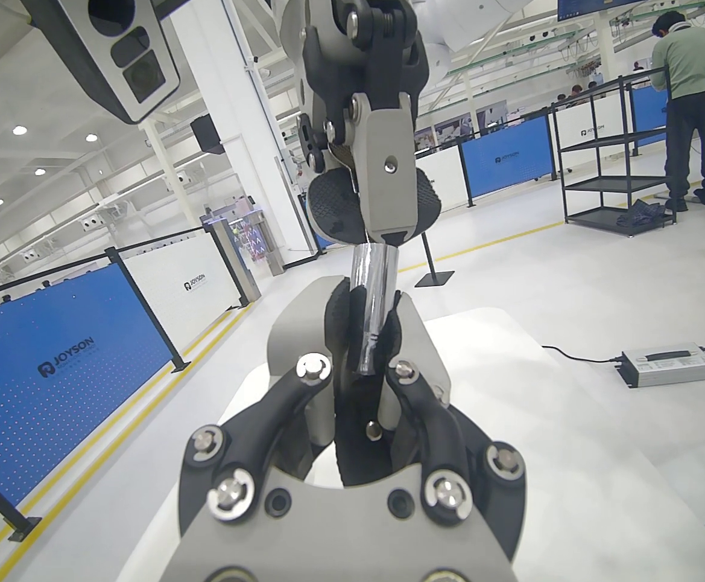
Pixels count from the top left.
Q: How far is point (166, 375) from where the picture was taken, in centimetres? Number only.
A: 257.8
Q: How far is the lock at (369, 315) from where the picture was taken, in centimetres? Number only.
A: 10.9
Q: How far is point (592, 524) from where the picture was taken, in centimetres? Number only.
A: 22.5
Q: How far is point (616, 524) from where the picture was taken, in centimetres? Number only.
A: 21.7
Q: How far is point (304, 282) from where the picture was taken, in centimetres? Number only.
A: 402.9
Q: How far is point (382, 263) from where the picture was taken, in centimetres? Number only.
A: 11.2
